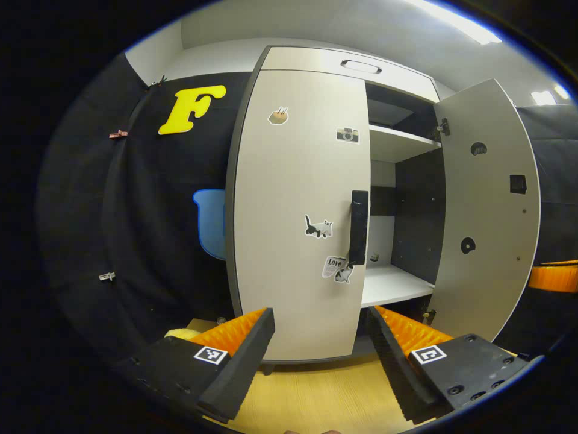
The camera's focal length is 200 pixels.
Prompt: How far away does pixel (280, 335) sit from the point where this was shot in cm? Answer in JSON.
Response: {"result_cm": 34.6}

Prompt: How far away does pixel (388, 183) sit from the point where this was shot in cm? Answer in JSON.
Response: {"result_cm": 60.4}

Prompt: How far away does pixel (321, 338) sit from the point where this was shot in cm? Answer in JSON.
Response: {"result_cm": 34.9}

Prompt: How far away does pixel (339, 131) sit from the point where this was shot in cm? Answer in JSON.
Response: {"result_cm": 32.6}

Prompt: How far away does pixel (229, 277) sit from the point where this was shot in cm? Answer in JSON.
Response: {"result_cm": 33.1}

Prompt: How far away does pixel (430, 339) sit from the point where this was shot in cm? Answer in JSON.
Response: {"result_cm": 6.7}

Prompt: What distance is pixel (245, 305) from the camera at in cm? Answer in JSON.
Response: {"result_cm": 33.6}

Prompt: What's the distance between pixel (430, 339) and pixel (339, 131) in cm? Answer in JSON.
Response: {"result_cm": 37.5}

